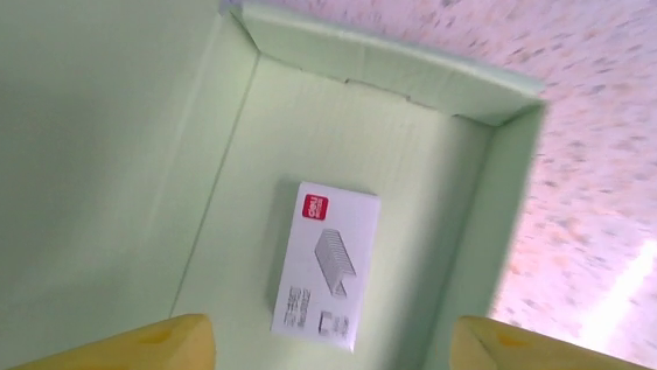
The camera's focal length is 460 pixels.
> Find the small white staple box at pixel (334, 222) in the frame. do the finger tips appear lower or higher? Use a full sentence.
In the frame, the finger tips appear lower than the small white staple box at pixel (334, 222).
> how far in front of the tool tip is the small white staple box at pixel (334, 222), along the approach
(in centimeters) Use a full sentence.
Along the tool axis, the small white staple box sits beyond the tool tip by 7 cm.
